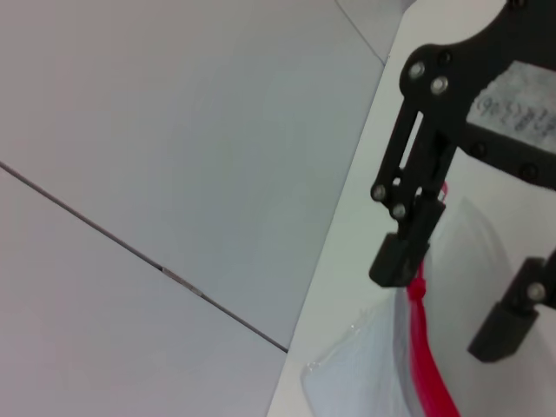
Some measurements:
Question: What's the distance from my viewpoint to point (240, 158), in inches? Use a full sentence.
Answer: The estimated depth of point (240, 158) from the camera is 20.1 in.

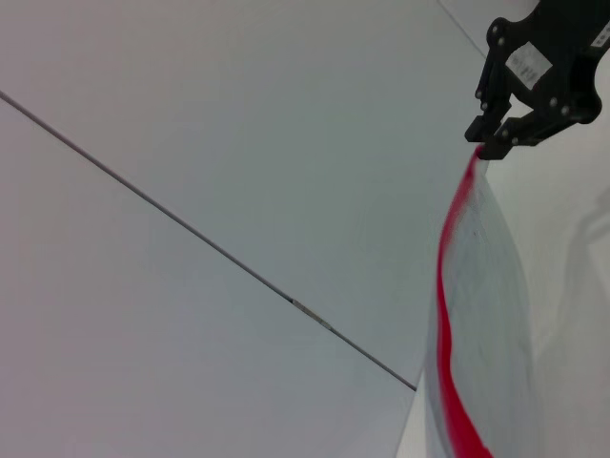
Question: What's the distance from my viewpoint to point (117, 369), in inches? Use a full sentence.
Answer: The estimated depth of point (117, 369) from the camera is 15.6 in.

